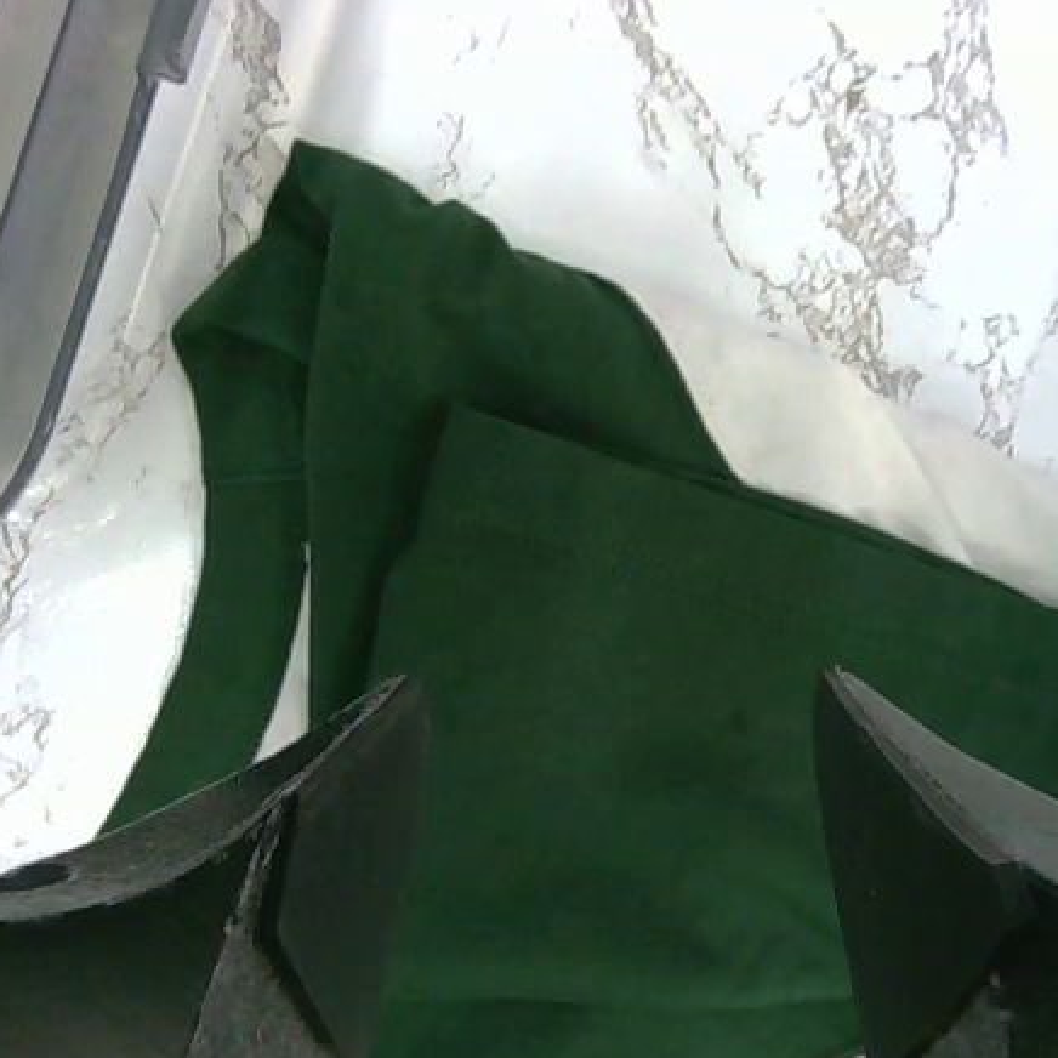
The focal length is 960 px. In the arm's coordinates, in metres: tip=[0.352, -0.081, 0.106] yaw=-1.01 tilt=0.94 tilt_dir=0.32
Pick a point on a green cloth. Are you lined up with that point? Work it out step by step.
Green cloth: at (447, 413)
Where the gripper would land, going straight down: (518, 667)
Gap right in the image ≈ -0.017 m
Gap up in the image ≈ 0.058 m
Image right, in the arm's axes = (cos(yaw), sin(yaw)) = (cos(-1.01), sin(-1.01)) = (0.532, -0.847)
Image up, in the arm's axes = (-sin(yaw), cos(yaw)) = (0.847, 0.532)
Move = gap right · image right + gap up · image up = -0.017 · (0.532, -0.847) + 0.058 · (0.847, 0.532) = (0.040, 0.045) m
Target = tip + move = (0.352, -0.081) + (0.040, 0.045) = (0.392, -0.036) m
Distance to move = √(0.040² + 0.045²) = 0.060 m
Lined up (within 0.02 m)? 0.060 ≥ 0.02, so no
